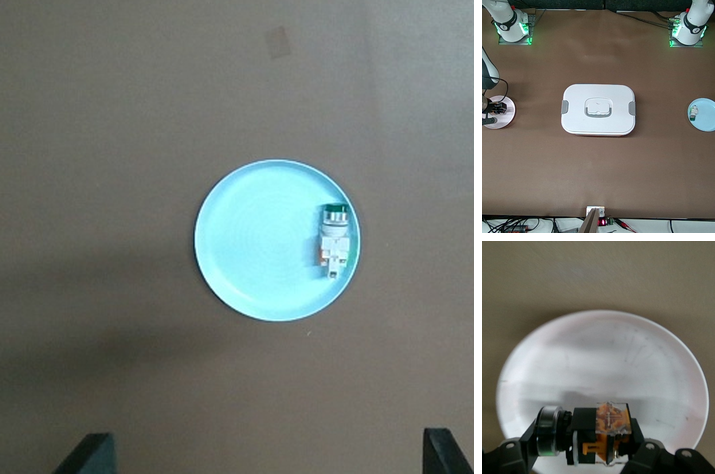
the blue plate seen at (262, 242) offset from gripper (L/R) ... Left by 3.9 centimetres
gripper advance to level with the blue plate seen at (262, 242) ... 43.8 centimetres
